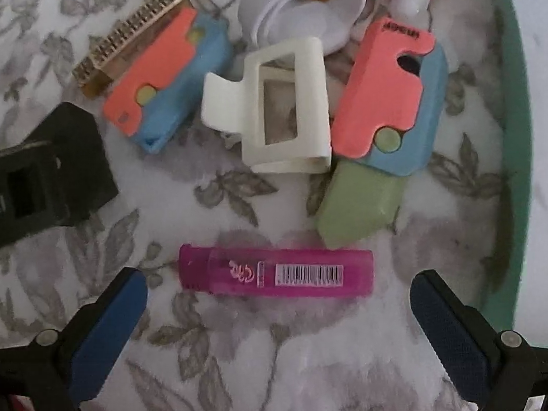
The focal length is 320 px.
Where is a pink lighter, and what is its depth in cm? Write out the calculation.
Position in the image: (329, 273)
Edges: (275, 296), (276, 249)
Size in the image = sqrt((276 - 275)**2 + (296 - 249)**2) = 47 px
True size ~ 1.9 cm
Depth = focal length * true size / size in the image = 320 * 1.9 / 47 = 12.9 cm
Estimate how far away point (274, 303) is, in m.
0.129
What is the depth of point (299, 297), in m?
0.128
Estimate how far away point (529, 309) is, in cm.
10.6
